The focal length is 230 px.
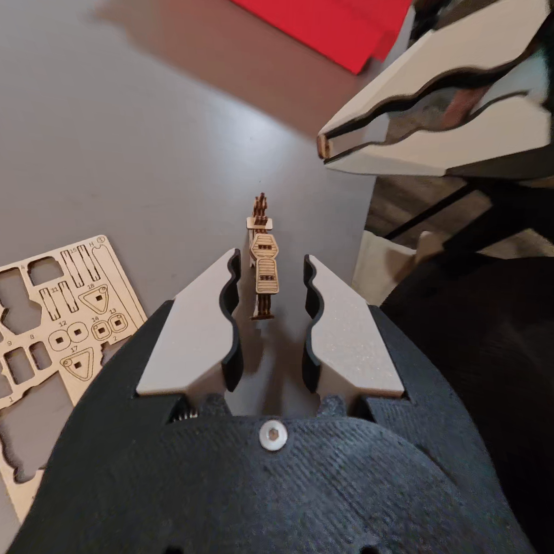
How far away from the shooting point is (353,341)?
0.08m

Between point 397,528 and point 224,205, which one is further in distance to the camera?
point 224,205

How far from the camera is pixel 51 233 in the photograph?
15.9 cm

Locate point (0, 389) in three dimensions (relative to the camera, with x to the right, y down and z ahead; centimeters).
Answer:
(-15.5, 6.3, 13.0)

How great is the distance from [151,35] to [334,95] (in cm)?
20.0

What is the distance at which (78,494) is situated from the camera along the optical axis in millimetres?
45

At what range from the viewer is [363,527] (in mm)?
39

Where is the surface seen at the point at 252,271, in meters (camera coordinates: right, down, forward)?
(-0.020, -0.004, 0.191)

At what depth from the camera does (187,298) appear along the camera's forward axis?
0.309 ft

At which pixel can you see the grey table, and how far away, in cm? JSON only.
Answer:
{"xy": [120, 135], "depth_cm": 19.2}

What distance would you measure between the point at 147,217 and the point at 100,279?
5.6cm

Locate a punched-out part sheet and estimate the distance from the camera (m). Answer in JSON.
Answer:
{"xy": [54, 329], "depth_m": 0.143}

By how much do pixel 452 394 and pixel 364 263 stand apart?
27.3 cm

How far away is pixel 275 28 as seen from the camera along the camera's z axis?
0.928ft

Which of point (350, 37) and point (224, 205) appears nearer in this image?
point (224, 205)

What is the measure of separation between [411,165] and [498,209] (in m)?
0.25

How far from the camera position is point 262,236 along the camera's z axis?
157mm

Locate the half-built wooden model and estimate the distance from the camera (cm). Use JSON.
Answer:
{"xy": [263, 269], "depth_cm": 14.8}

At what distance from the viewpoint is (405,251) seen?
0.35 meters

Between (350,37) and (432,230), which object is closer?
(350,37)
